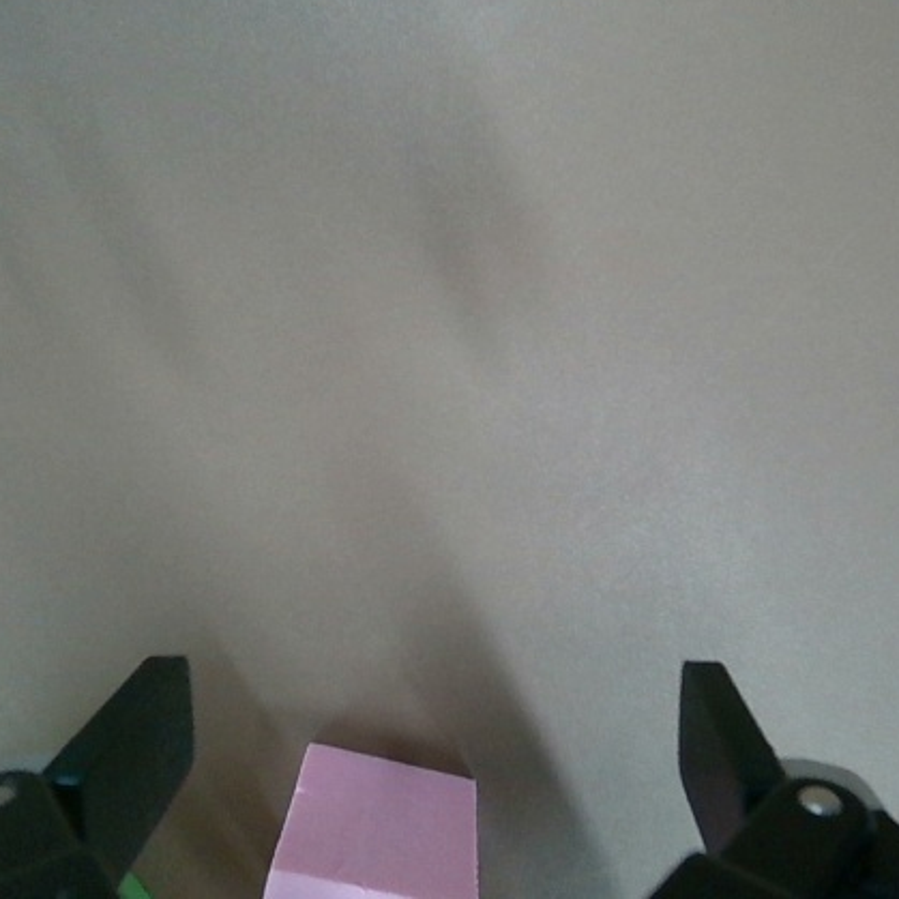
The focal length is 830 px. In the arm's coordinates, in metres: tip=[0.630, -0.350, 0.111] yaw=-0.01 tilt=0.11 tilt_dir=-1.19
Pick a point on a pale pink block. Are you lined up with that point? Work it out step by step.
Pale pink block: at (374, 824)
Spot straight below the gripper: (441, 516)
Gap right in the picture: about -0.024 m
Gap up in the picture: about -0.092 m
Picture right, in the arm's axes = (cos(yaw), sin(yaw)) = (cos(-0.01), sin(-0.01)) = (1.000, -0.010)
Picture up, in the arm's axes = (-sin(yaw), cos(yaw)) = (0.010, 1.000)
Move = gap right * picture right + gap up * picture up = -0.024 * (1.000, -0.010) + (-0.092) * (0.010, 1.000) = (-0.025, -0.092) m
Target = tip + move = (0.630, -0.350) + (-0.025, -0.092) = (0.605, -0.442) m
Length of the move = sqrt((-0.025)^2 + (-0.092)^2) = 0.095 m
Lined up (within 0.02 m)? 0.095 >= 0.02, so no
